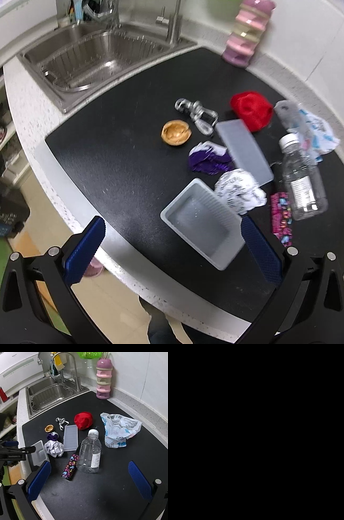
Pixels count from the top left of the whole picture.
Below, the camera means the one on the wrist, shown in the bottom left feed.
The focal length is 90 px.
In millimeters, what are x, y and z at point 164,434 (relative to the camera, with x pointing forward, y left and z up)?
(282, -336, 7)

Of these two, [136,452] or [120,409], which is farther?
[120,409]

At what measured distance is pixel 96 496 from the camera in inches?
8.35

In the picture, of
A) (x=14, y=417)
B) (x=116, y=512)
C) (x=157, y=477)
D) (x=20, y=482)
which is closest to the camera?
(x=20, y=482)

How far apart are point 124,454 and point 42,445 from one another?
0.926 feet

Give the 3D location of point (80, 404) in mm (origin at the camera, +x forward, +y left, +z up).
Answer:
(453, 18, 160)

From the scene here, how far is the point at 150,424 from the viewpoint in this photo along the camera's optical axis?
32.9 cm

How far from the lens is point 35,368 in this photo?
753mm

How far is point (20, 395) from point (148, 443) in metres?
1.082

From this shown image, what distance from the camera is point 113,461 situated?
26.6cm

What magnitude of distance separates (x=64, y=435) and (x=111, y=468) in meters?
0.198

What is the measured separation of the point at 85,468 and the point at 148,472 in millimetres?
198

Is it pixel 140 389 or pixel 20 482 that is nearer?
pixel 20 482

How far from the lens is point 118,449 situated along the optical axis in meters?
0.287

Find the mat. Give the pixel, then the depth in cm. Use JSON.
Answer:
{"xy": [104, 492], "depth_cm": 21.6}

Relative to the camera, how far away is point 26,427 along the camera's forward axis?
40.4 cm

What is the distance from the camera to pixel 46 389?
68.3 centimetres

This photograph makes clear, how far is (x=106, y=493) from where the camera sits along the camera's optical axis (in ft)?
0.698
